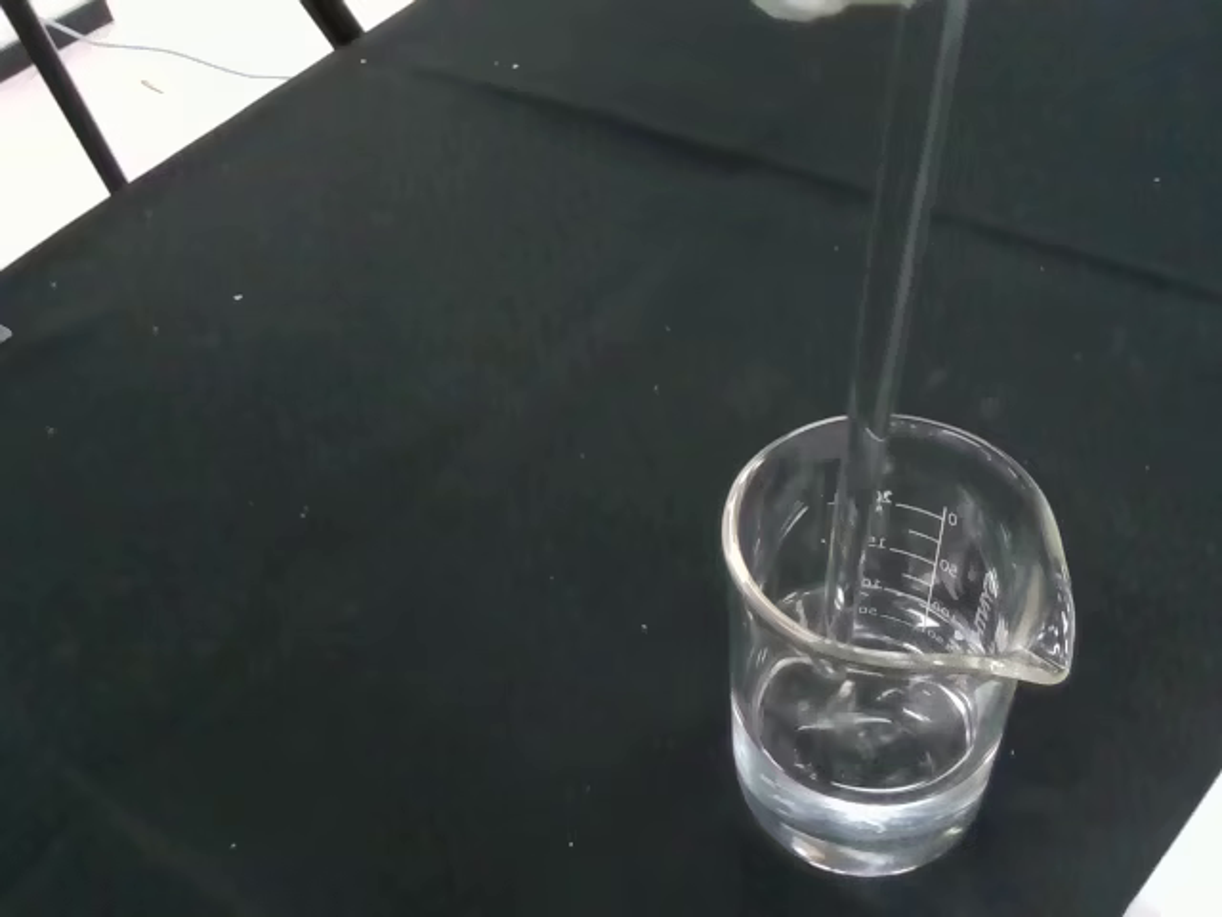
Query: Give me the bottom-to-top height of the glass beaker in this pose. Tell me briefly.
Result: In this pose, the height of the glass beaker is 3.9 inches.
